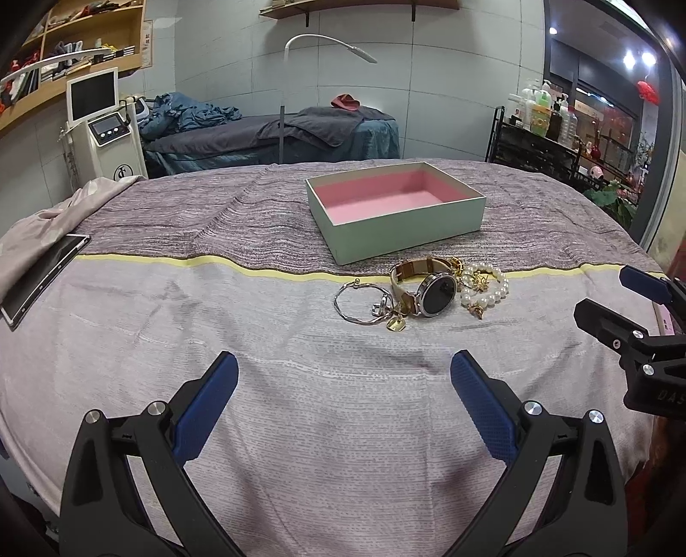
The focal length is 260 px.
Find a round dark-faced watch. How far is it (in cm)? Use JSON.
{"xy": [437, 291], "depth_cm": 20.3}
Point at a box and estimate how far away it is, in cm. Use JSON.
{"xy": [418, 194], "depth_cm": 40.1}
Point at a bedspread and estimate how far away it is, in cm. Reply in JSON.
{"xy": [344, 443], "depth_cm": 13.3}
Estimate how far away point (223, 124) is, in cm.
141.8
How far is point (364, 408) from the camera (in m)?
0.152
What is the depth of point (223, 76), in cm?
153.0
